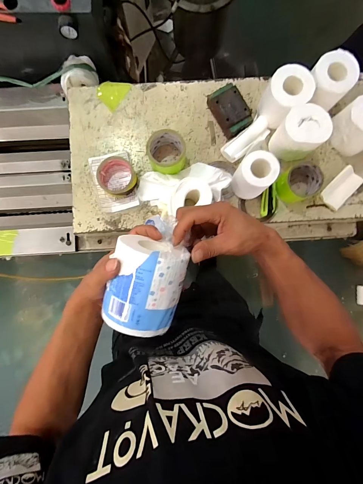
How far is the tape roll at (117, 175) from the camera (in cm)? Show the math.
Edge pixels: (96, 176), (137, 176)
Physical size ≈ 10.1 cm
Size in pixels = 137 - 96 = 41 px
Focal length ≈ 250 px
Distance = focal length × physical size / size in pixels = 250 × 10.1 / 41 = 61.6 cm
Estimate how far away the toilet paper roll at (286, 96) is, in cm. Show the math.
Edge pixels: (257, 115), (310, 71)
Physical size ≈ 16.3 cm
Size in pixels = √((310 - 257)² + (115 - 71)²) = 69 px
Distance = focal length × physical size / size in pixels = 250 × 16.3 / 69 = 59.1 cm
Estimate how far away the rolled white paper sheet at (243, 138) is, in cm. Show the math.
Edge pixels: (224, 157), (267, 122)
Physical size ≈ 14.2 cm
Size in pixels = √((267 - 224)² + (157 - 122)²) = 55 px
Distance = focal length × physical size / size in pixels = 250 × 14.2 / 55 = 64.5 cm
